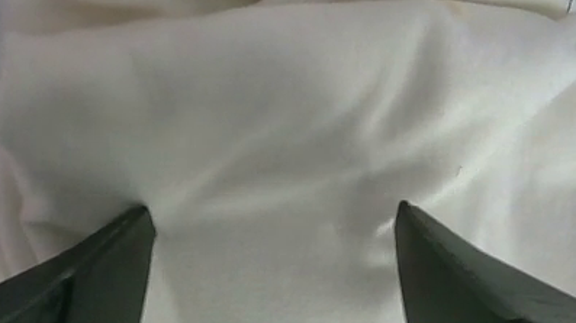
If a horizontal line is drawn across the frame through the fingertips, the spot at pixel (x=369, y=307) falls below it.
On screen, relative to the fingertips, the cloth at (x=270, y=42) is higher.
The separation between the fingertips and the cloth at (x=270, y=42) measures 48 millimeters.
